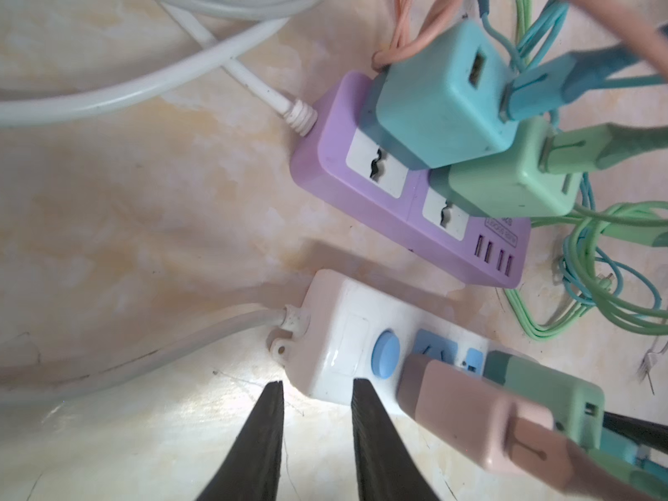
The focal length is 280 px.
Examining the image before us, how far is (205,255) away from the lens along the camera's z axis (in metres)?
0.12

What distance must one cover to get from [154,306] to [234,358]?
4.1cm

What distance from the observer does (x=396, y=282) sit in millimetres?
177

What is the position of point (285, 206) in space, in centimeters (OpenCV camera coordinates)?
(-2.5, -2.1, 13.9)

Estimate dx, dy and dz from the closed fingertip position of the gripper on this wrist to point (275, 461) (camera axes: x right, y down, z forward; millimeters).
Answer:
(-10, 10, -14)

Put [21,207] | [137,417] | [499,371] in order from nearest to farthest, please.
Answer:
[21,207], [137,417], [499,371]

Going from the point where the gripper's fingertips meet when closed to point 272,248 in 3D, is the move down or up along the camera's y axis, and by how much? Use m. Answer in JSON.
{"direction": "up", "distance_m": 0.048}

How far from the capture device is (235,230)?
0.418 ft

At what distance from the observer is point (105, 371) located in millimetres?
105

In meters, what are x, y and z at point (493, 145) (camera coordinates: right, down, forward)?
(0.056, -0.035, 0.101)

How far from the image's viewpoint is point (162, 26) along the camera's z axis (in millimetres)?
108

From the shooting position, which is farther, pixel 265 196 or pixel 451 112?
pixel 265 196

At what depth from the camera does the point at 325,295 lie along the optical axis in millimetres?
130

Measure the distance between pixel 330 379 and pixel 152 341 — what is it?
76mm

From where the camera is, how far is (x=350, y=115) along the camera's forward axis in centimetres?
12.1

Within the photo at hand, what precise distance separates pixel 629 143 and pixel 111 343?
190mm

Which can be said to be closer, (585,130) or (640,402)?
(585,130)

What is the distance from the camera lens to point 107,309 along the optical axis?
4.12 inches

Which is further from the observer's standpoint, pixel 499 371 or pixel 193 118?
pixel 499 371

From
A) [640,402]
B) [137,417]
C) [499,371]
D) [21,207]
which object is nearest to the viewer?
[21,207]

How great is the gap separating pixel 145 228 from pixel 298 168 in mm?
70

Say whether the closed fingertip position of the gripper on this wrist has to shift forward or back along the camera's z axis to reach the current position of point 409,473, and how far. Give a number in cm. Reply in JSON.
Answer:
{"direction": "back", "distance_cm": 3.5}

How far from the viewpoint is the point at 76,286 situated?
0.10 m

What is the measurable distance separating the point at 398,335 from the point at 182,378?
10.0 cm

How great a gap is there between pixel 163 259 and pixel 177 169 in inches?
1.43

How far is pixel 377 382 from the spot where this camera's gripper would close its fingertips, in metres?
0.05

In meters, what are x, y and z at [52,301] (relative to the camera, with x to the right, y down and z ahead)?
(-0.103, 0.017, 0.096)
